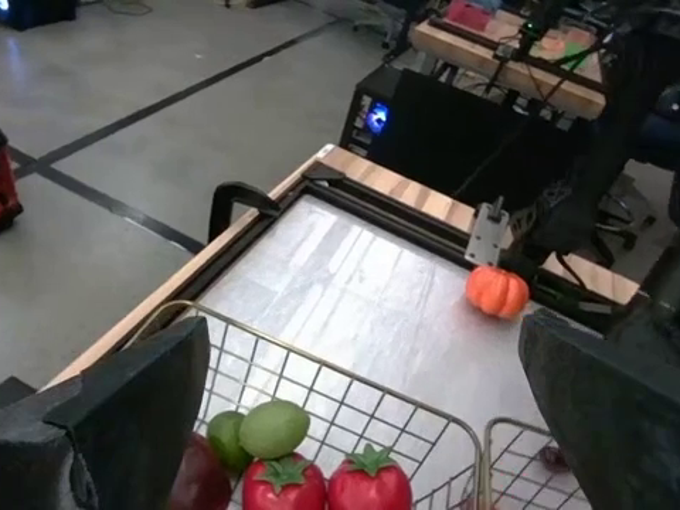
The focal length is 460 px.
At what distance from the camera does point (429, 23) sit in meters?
1.944

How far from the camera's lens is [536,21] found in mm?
1906

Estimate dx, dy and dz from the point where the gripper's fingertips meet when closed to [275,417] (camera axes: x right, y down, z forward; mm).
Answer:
(-59, 113, 264)

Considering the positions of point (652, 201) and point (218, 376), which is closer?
point (218, 376)

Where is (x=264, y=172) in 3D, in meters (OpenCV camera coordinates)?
(-0.390, -0.422, 2.335)

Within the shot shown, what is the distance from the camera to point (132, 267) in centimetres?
163.9

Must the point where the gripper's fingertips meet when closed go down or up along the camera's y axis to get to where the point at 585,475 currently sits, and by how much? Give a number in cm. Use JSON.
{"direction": "down", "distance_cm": 2.1}

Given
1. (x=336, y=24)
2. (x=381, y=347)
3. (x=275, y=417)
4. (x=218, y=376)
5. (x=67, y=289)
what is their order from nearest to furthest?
(x=275, y=417) → (x=218, y=376) → (x=381, y=347) → (x=67, y=289) → (x=336, y=24)

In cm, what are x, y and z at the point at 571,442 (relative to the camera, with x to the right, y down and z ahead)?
(4.5, 3.6, 8.9)

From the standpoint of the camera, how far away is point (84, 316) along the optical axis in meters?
1.437

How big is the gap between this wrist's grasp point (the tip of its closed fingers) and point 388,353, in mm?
472

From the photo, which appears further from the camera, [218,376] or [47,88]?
[47,88]

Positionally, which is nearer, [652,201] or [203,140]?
[203,140]

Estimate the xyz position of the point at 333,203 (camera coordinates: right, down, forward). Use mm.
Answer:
(-12, -85, 765)

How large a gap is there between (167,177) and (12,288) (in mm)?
838

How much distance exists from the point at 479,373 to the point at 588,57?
6.672 ft

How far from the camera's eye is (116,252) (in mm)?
1671

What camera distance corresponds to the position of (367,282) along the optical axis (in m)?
0.651

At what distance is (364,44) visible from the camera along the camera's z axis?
433.7 cm

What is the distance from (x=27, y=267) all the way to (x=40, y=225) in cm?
21.6

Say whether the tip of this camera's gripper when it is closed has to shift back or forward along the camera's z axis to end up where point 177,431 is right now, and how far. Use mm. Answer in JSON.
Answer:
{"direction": "back", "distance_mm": 21}

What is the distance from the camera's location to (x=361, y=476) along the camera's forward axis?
1.180 feet

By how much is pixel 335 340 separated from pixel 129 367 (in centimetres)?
49.0

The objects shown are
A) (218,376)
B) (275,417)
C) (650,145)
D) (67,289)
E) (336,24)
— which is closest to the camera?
(275,417)

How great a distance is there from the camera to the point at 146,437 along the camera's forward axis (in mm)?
76

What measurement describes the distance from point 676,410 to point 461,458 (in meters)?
0.469

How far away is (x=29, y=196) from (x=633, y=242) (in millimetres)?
3144
